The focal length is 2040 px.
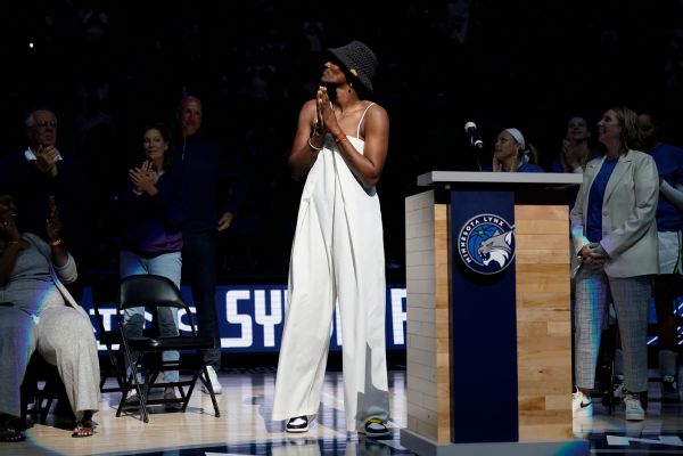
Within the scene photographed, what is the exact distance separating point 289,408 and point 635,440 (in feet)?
6.00

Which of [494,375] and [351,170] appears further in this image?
[351,170]

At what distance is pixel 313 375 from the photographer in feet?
35.7

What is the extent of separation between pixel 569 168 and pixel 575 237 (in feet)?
11.2

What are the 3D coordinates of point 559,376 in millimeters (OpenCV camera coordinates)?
(925, 630, 8641)

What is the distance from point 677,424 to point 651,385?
177 inches

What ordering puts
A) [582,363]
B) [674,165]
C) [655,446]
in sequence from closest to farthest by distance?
[655,446], [582,363], [674,165]

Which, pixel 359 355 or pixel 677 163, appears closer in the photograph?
pixel 359 355

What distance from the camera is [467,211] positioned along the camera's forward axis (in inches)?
331

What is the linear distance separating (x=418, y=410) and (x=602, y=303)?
12.7ft

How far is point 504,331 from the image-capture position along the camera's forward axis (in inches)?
336

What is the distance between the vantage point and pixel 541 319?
341 inches

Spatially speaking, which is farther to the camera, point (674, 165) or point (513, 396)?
point (674, 165)

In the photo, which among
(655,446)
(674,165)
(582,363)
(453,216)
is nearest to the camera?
(453,216)

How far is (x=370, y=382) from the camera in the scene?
10.8 m

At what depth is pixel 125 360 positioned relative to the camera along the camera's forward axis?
1481 cm

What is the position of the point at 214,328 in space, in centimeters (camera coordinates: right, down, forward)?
(-99, 78, 1580)

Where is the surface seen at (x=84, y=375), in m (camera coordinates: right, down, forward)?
(-1.44, 0.83, 11.45)

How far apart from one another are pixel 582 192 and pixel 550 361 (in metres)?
4.74

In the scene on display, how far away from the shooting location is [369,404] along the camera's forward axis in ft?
34.8

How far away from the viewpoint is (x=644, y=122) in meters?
14.7

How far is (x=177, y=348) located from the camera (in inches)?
506

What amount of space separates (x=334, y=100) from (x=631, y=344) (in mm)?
2712
